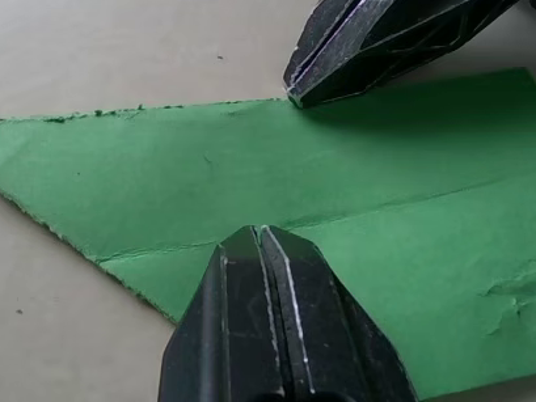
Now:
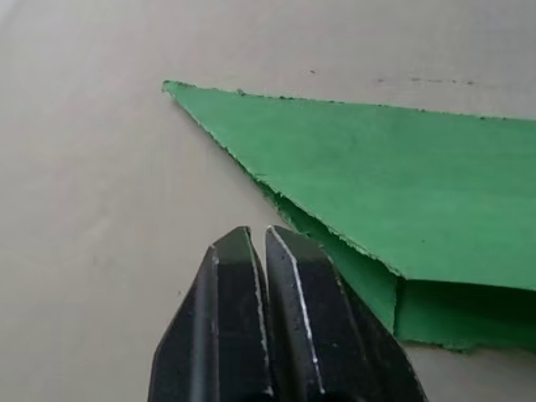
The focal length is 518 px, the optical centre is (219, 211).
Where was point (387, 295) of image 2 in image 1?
hidden
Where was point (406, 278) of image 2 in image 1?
hidden
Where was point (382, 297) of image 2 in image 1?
hidden
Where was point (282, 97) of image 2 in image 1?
moved
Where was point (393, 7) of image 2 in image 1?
out of view
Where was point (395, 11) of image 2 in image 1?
out of view
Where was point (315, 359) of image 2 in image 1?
on the gripper
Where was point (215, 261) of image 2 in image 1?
on the gripper
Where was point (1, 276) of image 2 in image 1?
out of view
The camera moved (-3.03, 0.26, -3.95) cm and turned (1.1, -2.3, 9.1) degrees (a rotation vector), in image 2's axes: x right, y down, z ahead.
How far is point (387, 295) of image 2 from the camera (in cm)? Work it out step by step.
Match in image 1: hidden, so can't triangulate
Depth ≈ 12.4 cm
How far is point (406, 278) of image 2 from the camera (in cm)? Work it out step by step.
Match in image 1: hidden, so can't triangulate
Depth ≈ 12.0 cm
